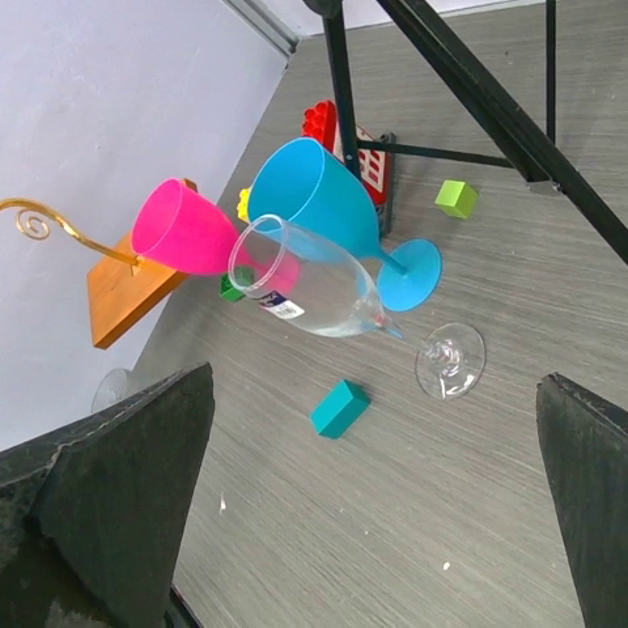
> Sideways adjustment for the small teal block at (344, 402) (millimeters)? Return JSON. Use signs: + is right.
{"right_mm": -30}
> does the blue goblet at (306, 166) fall within 650 mm of gripper tips
Return JSON.
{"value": true}
> How much lateral travel brings the tool tip in line with the label at (275, 304) (millimeters)? Return JSON. Positive means right.
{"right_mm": -59}
